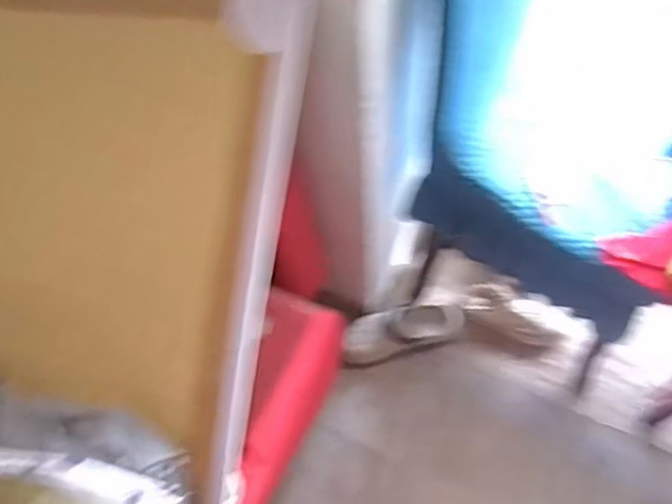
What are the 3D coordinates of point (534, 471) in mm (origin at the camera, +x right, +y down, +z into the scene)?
(400, 443, 1340)

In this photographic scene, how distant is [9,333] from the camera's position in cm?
100.1

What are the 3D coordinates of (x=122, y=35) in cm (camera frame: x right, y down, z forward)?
(-31.0, -31.4, 95.6)

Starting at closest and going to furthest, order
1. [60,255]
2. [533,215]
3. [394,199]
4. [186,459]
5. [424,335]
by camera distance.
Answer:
[186,459] < [60,255] < [533,215] < [394,199] < [424,335]

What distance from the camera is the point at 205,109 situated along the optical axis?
931 mm

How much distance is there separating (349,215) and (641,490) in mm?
836

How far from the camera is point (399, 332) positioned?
148.6 centimetres

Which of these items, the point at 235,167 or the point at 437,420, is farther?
the point at 437,420

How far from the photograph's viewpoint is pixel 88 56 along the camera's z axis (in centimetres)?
97.2

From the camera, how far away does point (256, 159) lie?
892 millimetres

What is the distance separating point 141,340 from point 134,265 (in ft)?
0.377

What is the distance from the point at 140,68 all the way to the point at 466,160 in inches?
22.44

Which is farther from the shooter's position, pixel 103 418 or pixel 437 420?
pixel 437 420

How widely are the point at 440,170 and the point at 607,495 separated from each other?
30.32 inches

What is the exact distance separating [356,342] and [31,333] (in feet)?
2.317

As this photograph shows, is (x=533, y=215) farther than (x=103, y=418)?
Yes

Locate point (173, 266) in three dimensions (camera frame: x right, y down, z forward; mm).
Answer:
(-239, 21, 969)

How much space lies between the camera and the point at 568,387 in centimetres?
143.4

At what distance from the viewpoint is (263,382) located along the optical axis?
3.537ft

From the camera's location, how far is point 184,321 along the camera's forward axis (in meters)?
0.957

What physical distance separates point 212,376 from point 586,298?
69.6 centimetres

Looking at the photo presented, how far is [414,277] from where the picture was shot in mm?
1616

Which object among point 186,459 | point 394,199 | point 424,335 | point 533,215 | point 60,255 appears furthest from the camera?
point 424,335
